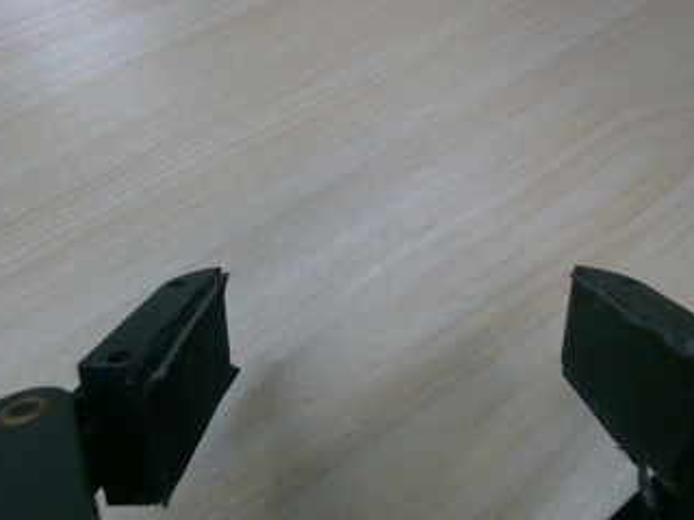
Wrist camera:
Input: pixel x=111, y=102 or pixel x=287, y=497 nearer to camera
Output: pixel x=287, y=497
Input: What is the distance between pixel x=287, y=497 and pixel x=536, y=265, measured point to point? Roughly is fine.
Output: roughly 9 centimetres
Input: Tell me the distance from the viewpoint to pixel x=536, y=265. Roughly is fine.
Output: roughly 13 centimetres
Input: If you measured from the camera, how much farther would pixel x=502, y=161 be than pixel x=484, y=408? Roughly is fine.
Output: roughly 3 centimetres
